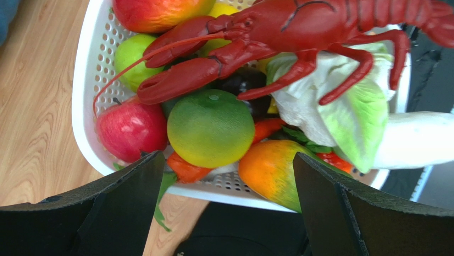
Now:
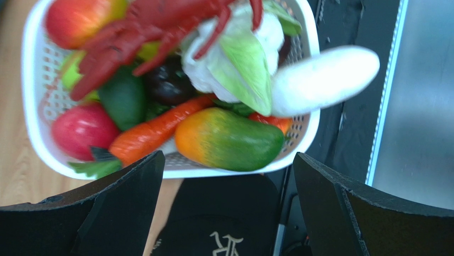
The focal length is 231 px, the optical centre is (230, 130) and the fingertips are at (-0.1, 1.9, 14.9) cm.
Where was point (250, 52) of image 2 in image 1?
[376, 109]
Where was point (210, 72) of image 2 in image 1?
[318, 113]
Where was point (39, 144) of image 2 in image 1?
[80, 134]
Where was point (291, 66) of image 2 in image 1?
[391, 121]
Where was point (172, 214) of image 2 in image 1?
[198, 229]
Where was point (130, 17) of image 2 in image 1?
[239, 26]
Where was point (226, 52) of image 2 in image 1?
[352, 102]
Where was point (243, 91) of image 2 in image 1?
[351, 144]
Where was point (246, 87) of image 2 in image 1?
[357, 141]
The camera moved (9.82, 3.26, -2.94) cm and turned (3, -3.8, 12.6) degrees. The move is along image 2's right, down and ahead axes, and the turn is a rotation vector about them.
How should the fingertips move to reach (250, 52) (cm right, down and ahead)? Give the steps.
In image 1: (376, 109)
Lens distortion: small
With the camera's turn undone = (376, 109) rotated by (-3, 3.8, -12.6) degrees = (390, 86)
Parallax in x = 390 − 250 = 140 px
Pixels from centre = 390 − 230 = 160 px
Depth = (focal length × move right − pixels from centre × move ahead) ÷ parallax = (231 × 9.82 − 160 × (-2.94)) ÷ 140 = (2268.42 − (-470.4)) ÷ 140 = 2738.82 ÷ 140 = 19.6 cm
Right of the camera = (x − centre x) × depth ÷ focal length = (250 − 230) × 19.6 ÷ 231 = 1.7 cm
Down from the camera = (y − centre y) × depth ÷ focal length = (52 − 130) × 19.6 ÷ 231 = -6.6 cm
Offset = (right, down, depth) − fingertips = (1.7, -6.6, 19.6) − (-0.1, 1.9, 14.9) = (1.8, -8.5, 4.7) cm
Would the fingertips close on that exact spot? no
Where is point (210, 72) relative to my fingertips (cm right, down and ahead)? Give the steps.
In image 1: (318, 113)
Lens distortion: small
With the camera's turn undone = (318, 113) rotated by (-3, 3.8, -12.6) degrees = (331, 104)
Parallax in x = 331 − 210 = 121 px
Pixels from centre = 331 − 230 = 101 px
Depth = (focal length × move right − pixels from centre × move ahead) ÷ parallax = (231 × 9.82 − 101 × (-2.94)) ÷ 121 = (2268.42 − (-296.94)) ÷ 121 = 2565.36 ÷ 121 = 21.2 cm
Right of the camera = (x − centre x) × depth ÷ focal length = (210 − 230) × 21.2 ÷ 231 = -1.8 cm
Down from the camera = (y − centre y) × depth ÷ focal length = (72 − 130) × 21.2 ÷ 231 = -5.3 cm
Offset = (right, down, depth) − fingertips = (-1.8, -5.3, 21.2) − (-0.1, 1.9, 14.9) = (-1.7, -7.2, 6.3) cm
Would the fingertips close on that exact spot? no
